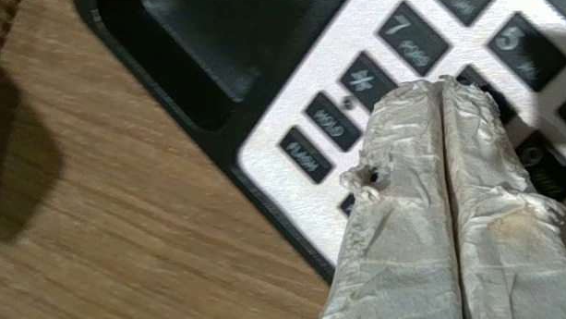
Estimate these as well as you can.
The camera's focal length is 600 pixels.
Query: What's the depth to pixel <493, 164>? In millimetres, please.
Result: 93 mm
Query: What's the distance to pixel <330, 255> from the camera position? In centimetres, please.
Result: 14.9 cm
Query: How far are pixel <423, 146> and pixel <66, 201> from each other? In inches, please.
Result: 6.5 in
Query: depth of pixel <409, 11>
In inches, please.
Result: 4.8 in
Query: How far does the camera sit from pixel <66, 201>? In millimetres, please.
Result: 229 mm
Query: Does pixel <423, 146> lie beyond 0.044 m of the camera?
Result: Yes
